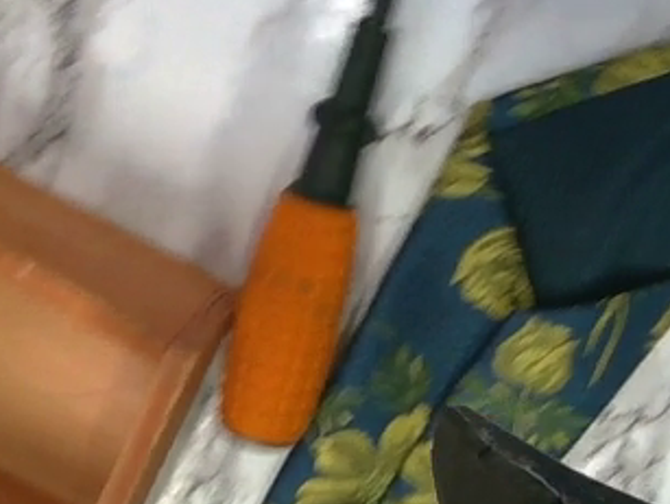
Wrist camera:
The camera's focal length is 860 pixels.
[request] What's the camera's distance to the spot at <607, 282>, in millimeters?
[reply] It's about 206 mm away.
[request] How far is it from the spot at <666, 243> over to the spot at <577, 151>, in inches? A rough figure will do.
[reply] It's about 1 in.
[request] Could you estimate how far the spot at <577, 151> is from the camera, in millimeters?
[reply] It's about 202 mm away.
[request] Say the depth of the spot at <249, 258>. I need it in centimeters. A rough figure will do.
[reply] 23 cm from the camera.
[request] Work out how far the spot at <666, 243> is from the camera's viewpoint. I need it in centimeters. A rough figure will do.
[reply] Around 20 cm.
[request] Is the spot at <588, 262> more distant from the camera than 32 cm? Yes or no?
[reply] No
